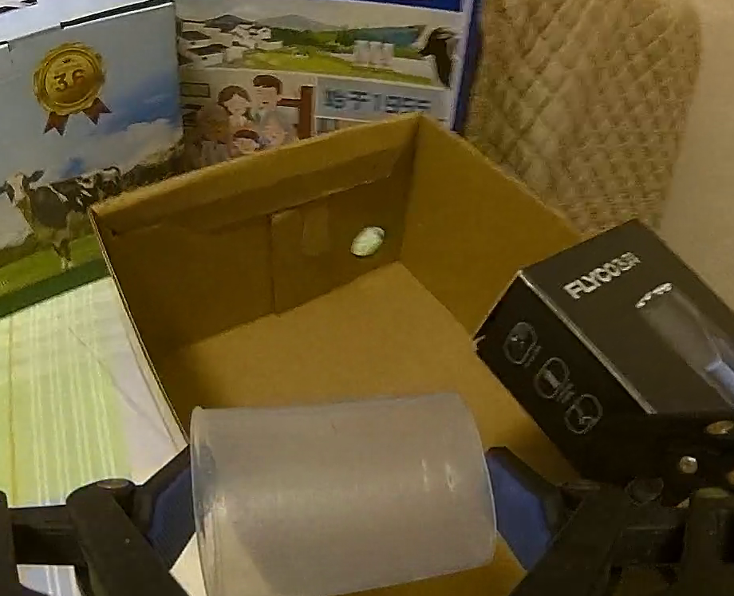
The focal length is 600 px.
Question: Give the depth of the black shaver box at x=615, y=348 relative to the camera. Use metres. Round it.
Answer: about 0.17 m

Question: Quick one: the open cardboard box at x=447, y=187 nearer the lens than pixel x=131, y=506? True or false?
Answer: false

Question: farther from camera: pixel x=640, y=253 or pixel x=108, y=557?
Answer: pixel x=640, y=253

